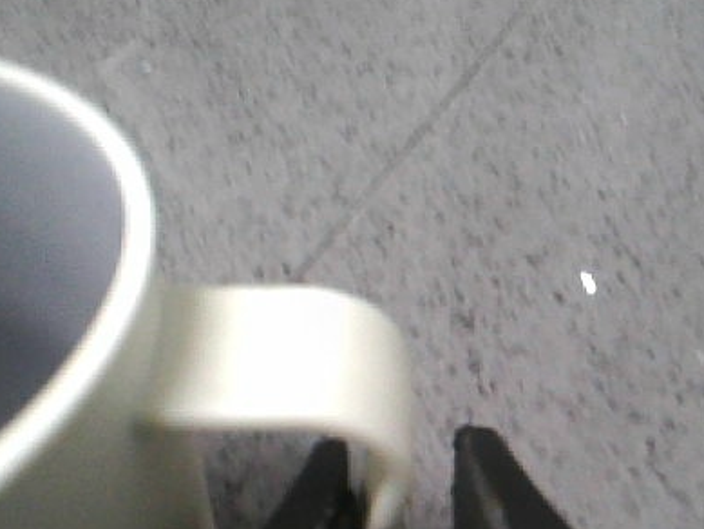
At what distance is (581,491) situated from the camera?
17.2cm

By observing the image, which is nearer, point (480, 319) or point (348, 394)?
point (348, 394)

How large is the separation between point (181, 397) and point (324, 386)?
0.013 metres

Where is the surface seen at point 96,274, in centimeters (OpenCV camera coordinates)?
(-3.0, 0.1, 10.7)

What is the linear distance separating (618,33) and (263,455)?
0.197 metres

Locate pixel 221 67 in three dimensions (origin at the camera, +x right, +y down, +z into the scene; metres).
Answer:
(-0.042, -0.063, 0.287)

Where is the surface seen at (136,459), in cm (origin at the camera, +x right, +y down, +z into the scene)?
(-2.0, 1.8, 8.3)

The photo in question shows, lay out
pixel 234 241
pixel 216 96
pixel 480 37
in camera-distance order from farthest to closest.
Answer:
pixel 480 37
pixel 216 96
pixel 234 241

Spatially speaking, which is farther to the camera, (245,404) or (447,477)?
(447,477)

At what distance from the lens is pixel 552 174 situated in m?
0.243

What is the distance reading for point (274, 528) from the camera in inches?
3.55

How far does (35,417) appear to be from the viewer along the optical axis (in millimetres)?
70

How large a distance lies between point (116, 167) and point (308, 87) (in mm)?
194

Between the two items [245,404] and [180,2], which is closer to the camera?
[245,404]

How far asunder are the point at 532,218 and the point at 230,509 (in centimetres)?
10.8

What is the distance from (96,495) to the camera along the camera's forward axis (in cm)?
7.9

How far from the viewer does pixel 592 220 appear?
9.00 inches

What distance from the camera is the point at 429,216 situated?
0.232 m

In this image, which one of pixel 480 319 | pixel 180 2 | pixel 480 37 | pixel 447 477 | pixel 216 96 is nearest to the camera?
pixel 447 477

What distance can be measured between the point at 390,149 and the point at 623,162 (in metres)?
0.066

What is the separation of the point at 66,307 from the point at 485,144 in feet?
0.527

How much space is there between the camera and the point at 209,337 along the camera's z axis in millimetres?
89

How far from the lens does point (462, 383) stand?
191 millimetres
